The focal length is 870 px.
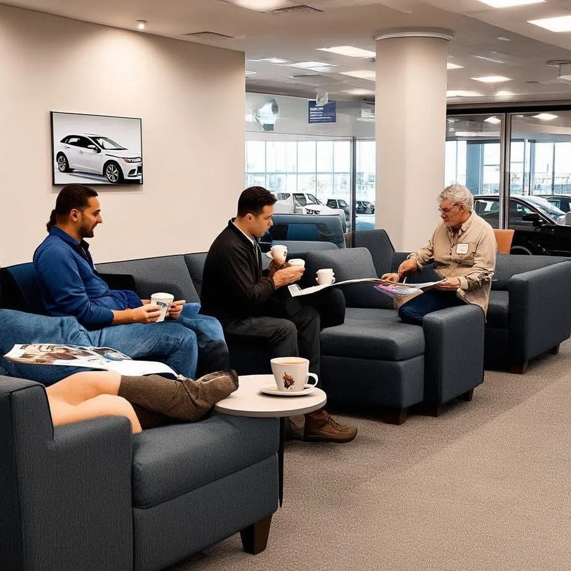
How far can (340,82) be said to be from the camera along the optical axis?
11405 millimetres

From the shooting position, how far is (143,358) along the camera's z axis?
4184mm

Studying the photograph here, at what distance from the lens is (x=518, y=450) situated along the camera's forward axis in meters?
4.76

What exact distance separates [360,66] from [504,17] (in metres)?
3.66

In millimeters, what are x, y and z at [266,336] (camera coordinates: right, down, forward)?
(-102, 273, 4607)

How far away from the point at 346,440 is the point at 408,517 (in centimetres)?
109

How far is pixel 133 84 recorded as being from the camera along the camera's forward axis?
7.81m

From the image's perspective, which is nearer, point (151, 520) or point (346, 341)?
point (151, 520)

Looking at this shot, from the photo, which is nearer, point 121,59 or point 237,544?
point 237,544

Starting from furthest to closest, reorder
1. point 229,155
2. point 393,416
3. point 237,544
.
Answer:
point 229,155 > point 393,416 > point 237,544

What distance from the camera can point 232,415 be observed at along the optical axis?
10.5 ft

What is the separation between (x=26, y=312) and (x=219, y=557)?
1505 millimetres

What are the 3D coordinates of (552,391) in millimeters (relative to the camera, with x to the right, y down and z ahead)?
(1886, 750, 6167)

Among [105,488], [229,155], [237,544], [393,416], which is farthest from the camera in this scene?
[229,155]

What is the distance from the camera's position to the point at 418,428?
204 inches

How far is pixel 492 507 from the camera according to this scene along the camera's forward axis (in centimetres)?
390

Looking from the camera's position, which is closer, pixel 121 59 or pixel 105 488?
pixel 105 488

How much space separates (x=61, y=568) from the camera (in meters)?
2.58

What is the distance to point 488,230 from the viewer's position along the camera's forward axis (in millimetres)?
6006

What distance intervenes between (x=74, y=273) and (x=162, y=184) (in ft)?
13.6

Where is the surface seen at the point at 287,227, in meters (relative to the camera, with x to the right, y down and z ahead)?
(0.03, -0.82, 12.29)

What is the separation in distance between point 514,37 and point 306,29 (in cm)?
193

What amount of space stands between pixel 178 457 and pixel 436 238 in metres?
3.76
